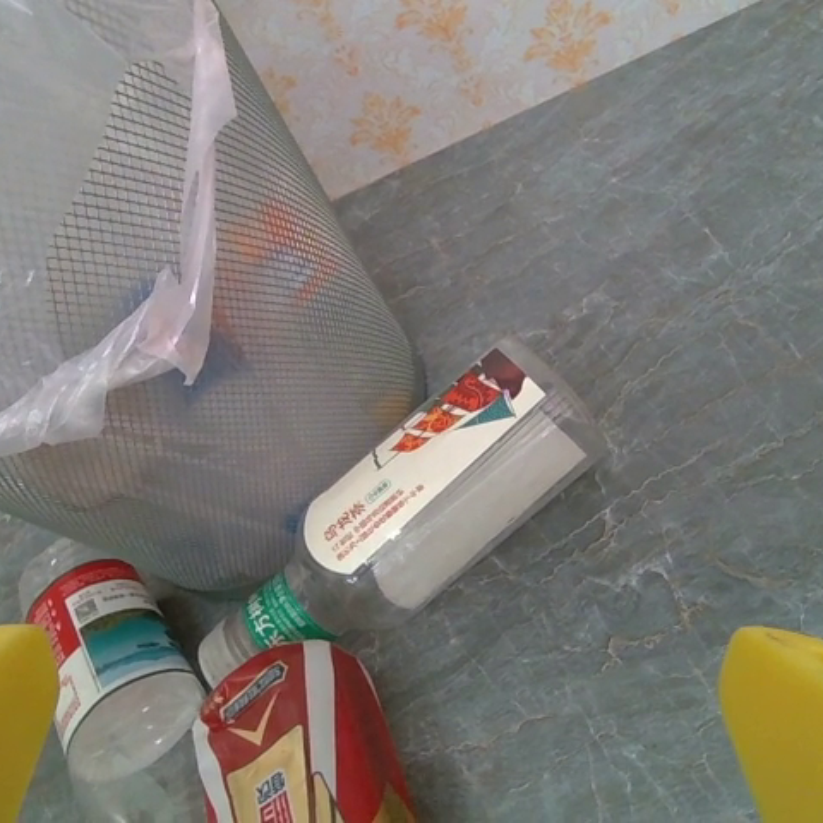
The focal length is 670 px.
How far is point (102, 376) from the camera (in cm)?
20.7
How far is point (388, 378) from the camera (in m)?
0.350
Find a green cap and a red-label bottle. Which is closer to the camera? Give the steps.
Green cap: at (282, 611), depth ~ 29.3 cm
Red-label bottle: at (290, 741), depth ~ 24.0 cm
Compare the depths: 24.0 < 29.3
Closer: red-label bottle
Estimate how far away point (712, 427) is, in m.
0.299
